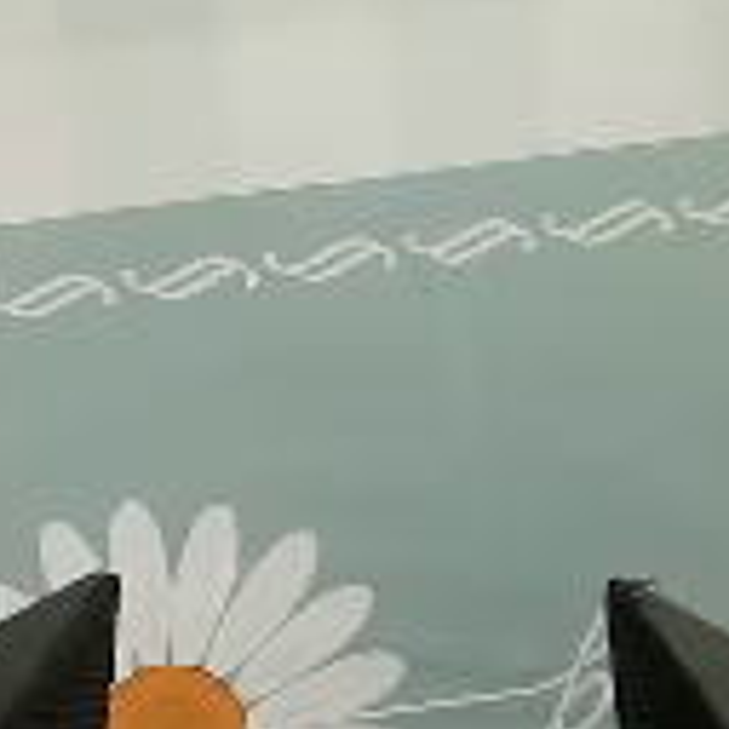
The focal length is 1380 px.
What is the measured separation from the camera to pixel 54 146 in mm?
344

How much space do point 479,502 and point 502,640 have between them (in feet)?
0.119

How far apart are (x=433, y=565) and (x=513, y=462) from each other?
1.32 inches

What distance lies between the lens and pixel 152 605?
34.7 centimetres

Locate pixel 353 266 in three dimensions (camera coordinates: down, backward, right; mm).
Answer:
(-25, -348, -3)

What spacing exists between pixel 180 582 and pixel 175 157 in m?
0.107

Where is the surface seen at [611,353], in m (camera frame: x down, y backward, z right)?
(-0.003, -0.352, 0.063)

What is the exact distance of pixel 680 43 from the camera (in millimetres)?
351

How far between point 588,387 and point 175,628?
0.399 feet

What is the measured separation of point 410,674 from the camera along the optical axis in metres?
0.351

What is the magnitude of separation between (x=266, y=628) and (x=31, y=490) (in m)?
0.069

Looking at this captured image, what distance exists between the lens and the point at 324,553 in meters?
0.349

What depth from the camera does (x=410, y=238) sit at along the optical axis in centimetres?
34.9

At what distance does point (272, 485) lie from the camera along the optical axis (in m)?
0.348

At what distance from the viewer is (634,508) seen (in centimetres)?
35.3

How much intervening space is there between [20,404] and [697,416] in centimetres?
17.2

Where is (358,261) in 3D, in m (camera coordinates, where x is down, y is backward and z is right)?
(-0.026, -0.348, -0.001)

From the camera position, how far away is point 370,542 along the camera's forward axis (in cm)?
35.0
